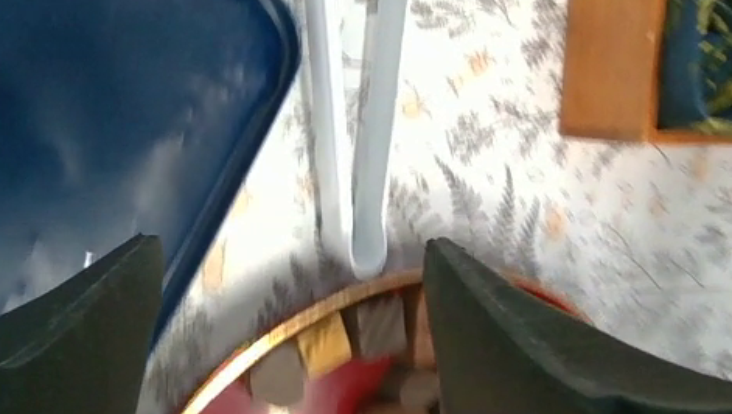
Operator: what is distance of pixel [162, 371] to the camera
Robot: 25.6 centimeters
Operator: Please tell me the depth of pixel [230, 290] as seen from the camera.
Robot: 26.6 centimeters
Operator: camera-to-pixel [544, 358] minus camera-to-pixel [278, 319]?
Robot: -19.4 centimeters
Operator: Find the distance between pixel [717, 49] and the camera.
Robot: 32.8 centimeters
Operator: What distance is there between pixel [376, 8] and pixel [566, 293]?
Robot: 18.8 centimeters
